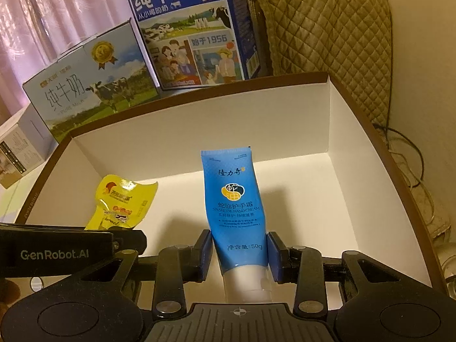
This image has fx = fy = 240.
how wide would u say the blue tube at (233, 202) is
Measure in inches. I'd put it at 1.4 inches.
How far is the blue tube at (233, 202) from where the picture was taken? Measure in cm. Estimated at 15.6 centimetres.
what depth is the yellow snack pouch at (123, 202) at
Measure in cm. It's 18.9 centimetres away.
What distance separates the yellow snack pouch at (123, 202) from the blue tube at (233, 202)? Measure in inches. They're about 3.9 inches apart.
